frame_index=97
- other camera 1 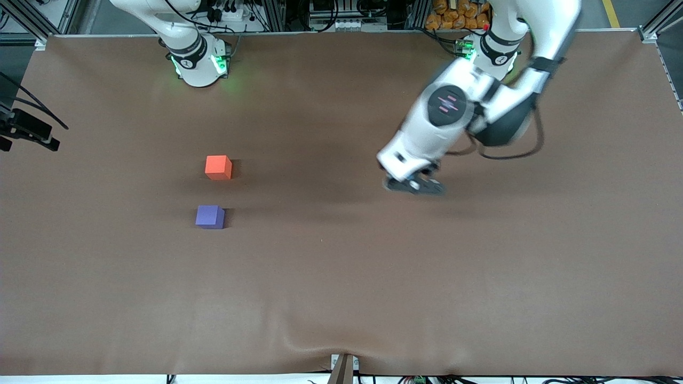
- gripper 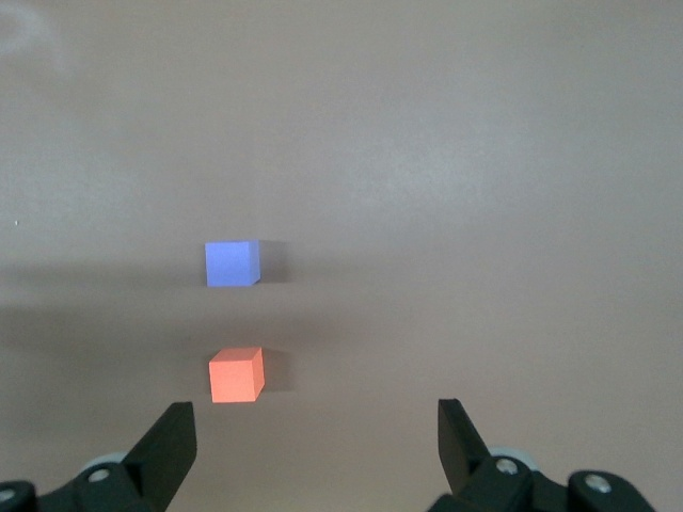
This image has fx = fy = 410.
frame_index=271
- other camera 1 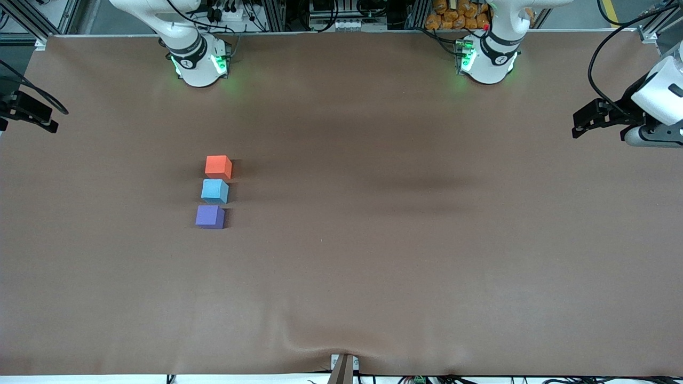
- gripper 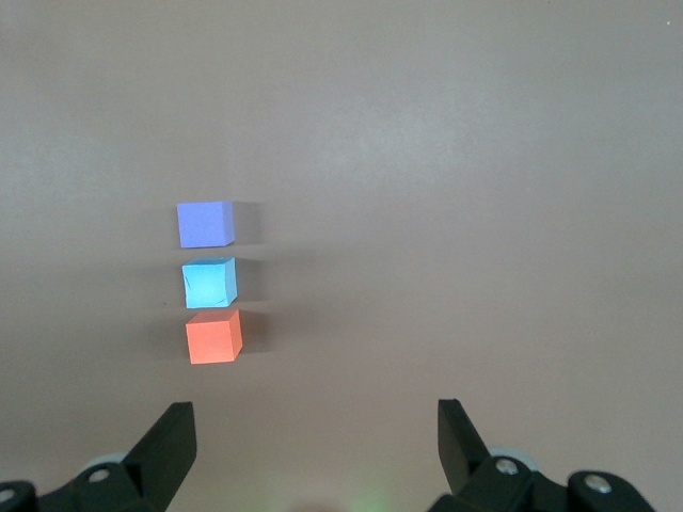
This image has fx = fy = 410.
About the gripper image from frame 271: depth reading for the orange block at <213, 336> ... 58.5 cm
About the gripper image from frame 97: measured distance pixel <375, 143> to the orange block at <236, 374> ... 38.6 cm
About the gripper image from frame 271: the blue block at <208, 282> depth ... 56.9 cm
